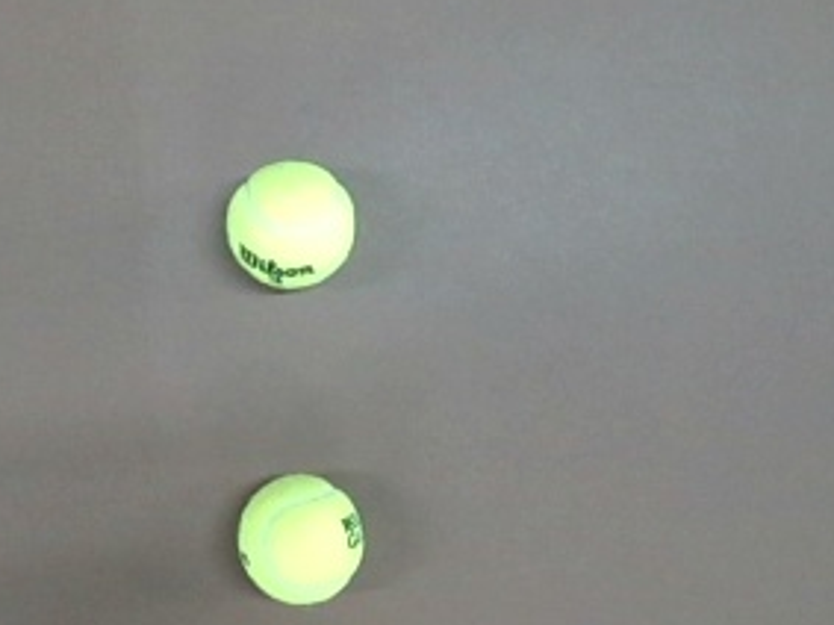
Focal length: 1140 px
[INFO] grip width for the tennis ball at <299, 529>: 66 mm
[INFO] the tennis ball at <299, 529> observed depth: 591 mm
